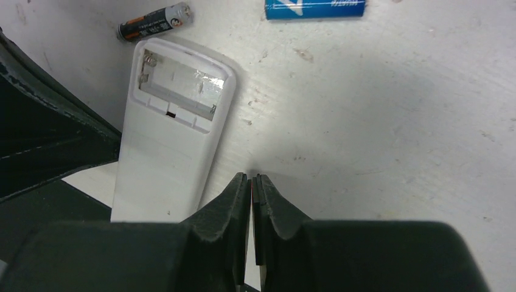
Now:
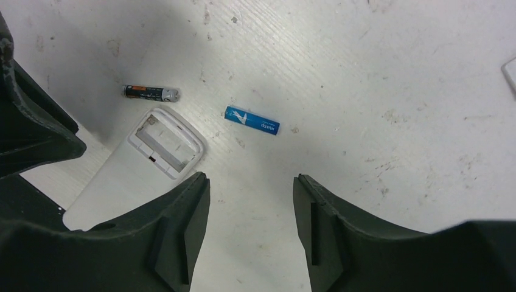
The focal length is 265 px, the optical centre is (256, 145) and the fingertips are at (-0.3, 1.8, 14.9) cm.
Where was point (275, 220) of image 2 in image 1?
[396, 169]
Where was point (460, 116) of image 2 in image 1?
out of view
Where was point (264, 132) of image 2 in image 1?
[341, 19]
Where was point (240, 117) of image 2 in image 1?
[292, 5]
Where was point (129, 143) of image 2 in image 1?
[135, 102]
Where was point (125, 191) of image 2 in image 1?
[157, 170]
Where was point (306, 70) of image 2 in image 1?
out of view
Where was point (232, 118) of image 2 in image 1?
[280, 14]
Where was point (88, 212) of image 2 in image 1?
[131, 206]
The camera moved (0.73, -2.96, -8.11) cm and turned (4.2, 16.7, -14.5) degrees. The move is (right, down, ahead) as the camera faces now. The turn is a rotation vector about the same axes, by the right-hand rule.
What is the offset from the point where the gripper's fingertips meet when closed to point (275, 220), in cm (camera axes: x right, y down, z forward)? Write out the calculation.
In image 1: (396, 169)
Lens distortion: small
Without the rotation = (396, 169) rotated by (-4.2, -16.7, 14.5) degrees = (298, 208)
Disparity in x = 298 − 275 = 23 px
Pixels from centre = 298 − 256 = 42 px
Depth = (focal length × move right − pixels from centre × move ahead) ÷ disparity = (265 × 0.73 − 42 × (-8.11)) ÷ 23 = (193.45 − (-340.62)) ÷ 23 = 534.07 ÷ 23 = 23.2 cm
Right of the camera = (x − centre x) × depth ÷ focal length = (275 − 256) × 23.2 ÷ 265 = 1.7 cm
Down from the camera = (y − centre y) × depth ÷ focal length = (220 − 145) × 23.2 ÷ 265 = 6.6 cm
From the fingertips = (right, down, depth) − fingertips = (1.7, 6.6, 23.2) − (-0.3, 1.8, 14.9) = (2.0, 4.8, 8.3) cm
Between the fingers? no
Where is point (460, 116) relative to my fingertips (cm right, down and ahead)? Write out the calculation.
In image 1: out of view, so can't triangulate
Estimated depth ≈ 20.1 cm
Right of the camera ≈ 15.7 cm
Down from the camera ≈ -2.2 cm
From the fingertips = (right, down, depth) − fingertips = (15.7, -2.2, 20.1) − (-0.3, 1.8, 14.9) = (16.0, -4.0, 5.2) cm
Between the fingers? no
